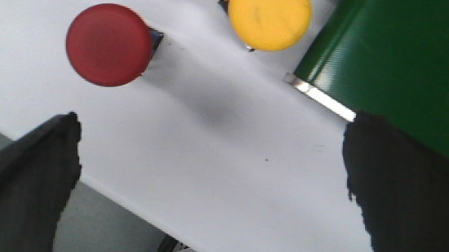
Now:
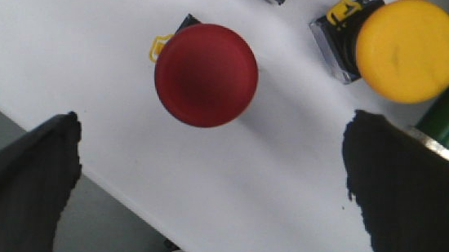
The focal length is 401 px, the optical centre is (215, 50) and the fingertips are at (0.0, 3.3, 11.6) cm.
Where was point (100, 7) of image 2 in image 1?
[35, 9]
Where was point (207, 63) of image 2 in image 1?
[106, 33]
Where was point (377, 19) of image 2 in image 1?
out of view
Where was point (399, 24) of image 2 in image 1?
out of view
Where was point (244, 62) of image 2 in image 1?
[136, 28]
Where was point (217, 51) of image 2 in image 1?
[113, 23]
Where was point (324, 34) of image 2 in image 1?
[223, 10]
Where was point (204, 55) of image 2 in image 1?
[103, 27]
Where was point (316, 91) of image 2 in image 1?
[231, 62]
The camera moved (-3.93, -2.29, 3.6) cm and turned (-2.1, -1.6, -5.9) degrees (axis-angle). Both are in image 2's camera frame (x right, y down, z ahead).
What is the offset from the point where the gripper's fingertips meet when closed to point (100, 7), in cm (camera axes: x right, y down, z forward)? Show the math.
In image 1: (35, 9)
Lens distortion: small
With the camera's turn undone = (35, 9) rotated by (2.1, 1.6, 5.9) degrees = (53, -23)
Shift in x = 53 − 100 = -47 px
Pixels from centre = 53 − 215 = -162 px
Depth = (focal length × move right − pixels from centre × move ahead) ÷ shift = (401 × (-3.93) − (-162) × 3.6) ÷ (-47) = (-1575.93 − (-583.2)) ÷ (-47) = -992.73 ÷ (-47) = 21.1 cm
Right of the camera = (x − centre x) × depth ÷ focal length = (100 − 215) × 21.1 ÷ 401 = -6.1 cm
Down from the camera = (y − centre y) × depth ÷ focal length = (7 − 50) × 21.1 ÷ 401 = -2.3 cm
From the fingertips = (right, down, depth) − fingertips = (-6.1, -2.3, 21.1) − (0.0, 3.3, 11.6) = (-6.1, -5.6, 9.5) cm
Between the fingers? no
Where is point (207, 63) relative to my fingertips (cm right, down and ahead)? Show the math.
In image 1: (106, 33)
Lens distortion: small
With the camera's turn undone = (106, 33) rotated by (2.1, 1.6, 5.9) degrees = (121, 8)
Shift in x = 121 − 207 = -86 px
Pixels from centre = 121 − 215 = -94 px
Depth = (focal length × move right − pixels from centre × move ahead) ÷ shift = (401 × (-3.93) − (-94) × 3.6) ÷ (-86) = (-1575.93 − (-338.4)) ÷ (-86) = -1237.53 ÷ (-86) = 14.4 cm
Right of the camera = (x − centre x) × depth ÷ focal length = (207 − 215) × 14.4 ÷ 401 = -0.3 cm
Down from the camera = (y − centre y) × depth ÷ focal length = (63 − 50) × 14.4 ÷ 401 = 0.5 cm
From the fingertips = (right, down, depth) − fingertips = (-0.3, 0.5, 14.4) − (0.0, 3.3, 11.6) = (-0.3, -2.8, 2.8) cm
Between the fingers? no
